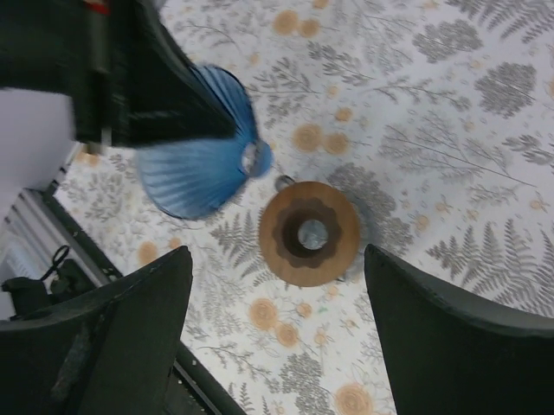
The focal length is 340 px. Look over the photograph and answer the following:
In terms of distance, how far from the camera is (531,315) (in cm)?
7.3

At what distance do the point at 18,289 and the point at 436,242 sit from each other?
1.715ft

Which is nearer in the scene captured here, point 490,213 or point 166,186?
point 166,186

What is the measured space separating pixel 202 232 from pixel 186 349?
168 mm

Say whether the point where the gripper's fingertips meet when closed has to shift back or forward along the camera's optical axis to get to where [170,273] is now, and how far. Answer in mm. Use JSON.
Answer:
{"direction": "back", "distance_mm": 32}

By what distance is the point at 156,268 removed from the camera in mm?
113

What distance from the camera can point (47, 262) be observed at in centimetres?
61.4

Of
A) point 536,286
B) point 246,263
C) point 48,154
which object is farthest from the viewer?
point 48,154

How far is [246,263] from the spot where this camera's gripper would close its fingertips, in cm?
31.7

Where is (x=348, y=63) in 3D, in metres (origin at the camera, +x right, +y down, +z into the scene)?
(0.089, -0.193, 0.441)

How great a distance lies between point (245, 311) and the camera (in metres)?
0.450

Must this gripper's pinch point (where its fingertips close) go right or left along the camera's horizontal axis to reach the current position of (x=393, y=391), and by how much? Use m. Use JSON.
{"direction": "right", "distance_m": 0.039}

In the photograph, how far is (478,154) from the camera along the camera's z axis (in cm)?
36.8

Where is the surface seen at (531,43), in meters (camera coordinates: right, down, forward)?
(0.272, -0.181, 0.362)

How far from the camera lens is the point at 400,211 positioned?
0.392 m

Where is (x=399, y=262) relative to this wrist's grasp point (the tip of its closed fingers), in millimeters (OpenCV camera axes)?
(44, -1, -30)

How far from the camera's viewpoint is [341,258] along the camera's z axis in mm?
303

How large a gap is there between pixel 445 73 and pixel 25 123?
0.691m

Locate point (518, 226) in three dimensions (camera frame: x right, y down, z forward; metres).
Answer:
(0.245, 0.016, 0.345)

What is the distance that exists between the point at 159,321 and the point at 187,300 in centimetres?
3.2

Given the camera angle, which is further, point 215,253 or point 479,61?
point 215,253

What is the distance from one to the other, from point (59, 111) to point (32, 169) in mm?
130

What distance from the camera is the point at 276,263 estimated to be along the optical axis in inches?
12.84

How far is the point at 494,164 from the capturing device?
1.183 ft

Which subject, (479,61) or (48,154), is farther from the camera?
(48,154)

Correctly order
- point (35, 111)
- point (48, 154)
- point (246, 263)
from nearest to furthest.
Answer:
1. point (246, 263)
2. point (35, 111)
3. point (48, 154)

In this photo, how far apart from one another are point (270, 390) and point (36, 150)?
2.031ft
